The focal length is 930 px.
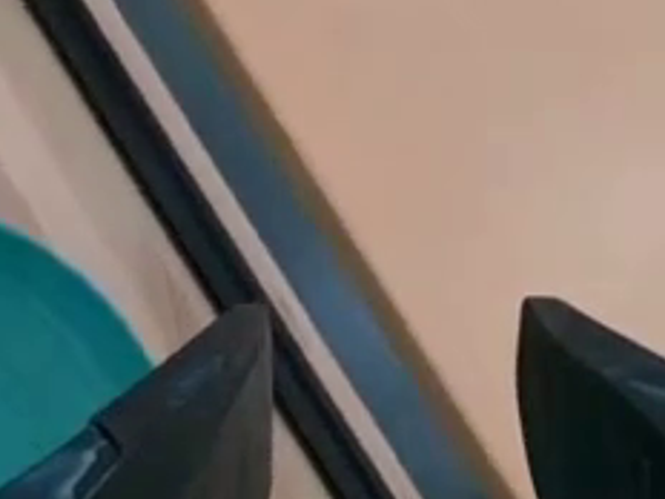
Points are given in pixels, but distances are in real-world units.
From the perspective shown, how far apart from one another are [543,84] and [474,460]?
26.6 centimetres

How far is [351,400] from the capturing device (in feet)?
1.575

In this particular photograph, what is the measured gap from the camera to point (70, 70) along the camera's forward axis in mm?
458

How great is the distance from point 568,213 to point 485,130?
8.1 cm

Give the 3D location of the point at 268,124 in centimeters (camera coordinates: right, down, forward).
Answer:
(-3.7, -7.1, 52.6)

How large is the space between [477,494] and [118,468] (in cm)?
49.3

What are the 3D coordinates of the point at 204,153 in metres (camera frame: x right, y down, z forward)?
(-0.067, -0.050, 0.482)

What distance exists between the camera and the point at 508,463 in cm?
54.0

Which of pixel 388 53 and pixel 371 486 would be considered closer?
pixel 371 486

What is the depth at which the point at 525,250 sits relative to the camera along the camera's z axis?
1.948ft

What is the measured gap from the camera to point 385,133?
560mm

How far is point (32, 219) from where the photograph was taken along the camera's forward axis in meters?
0.429

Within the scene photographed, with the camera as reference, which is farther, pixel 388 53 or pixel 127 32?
pixel 388 53

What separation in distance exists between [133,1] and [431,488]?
30.6 cm

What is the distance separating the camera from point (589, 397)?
0.280 ft

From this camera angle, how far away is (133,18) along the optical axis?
48.7 centimetres

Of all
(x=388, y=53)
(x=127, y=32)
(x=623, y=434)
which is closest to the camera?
(x=623, y=434)

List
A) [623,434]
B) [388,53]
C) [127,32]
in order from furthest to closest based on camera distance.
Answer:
1. [388,53]
2. [127,32]
3. [623,434]

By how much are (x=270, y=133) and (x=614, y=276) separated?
260 mm

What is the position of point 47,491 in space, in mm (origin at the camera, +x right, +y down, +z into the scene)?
(-20, 17, 64)

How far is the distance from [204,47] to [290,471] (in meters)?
0.237

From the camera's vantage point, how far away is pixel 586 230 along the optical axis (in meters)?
0.627
